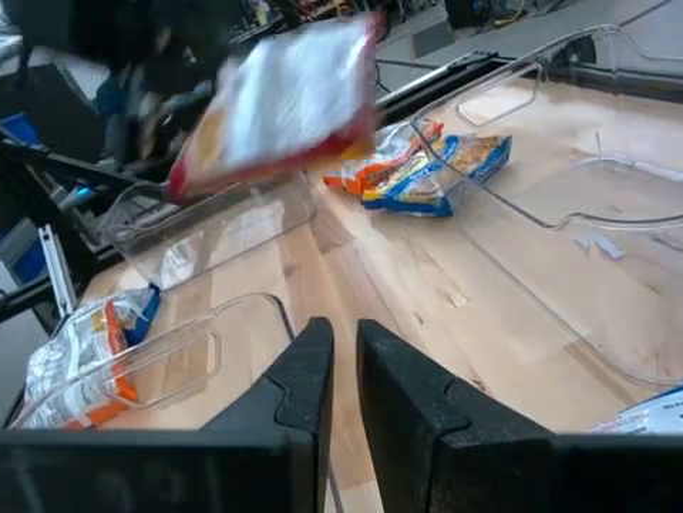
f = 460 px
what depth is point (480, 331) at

~12.3 inches

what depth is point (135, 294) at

~21.9 inches

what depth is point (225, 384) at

~15.2 inches

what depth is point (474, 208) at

~17.3 inches

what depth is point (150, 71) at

~12.2 inches

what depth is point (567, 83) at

~23.7 inches

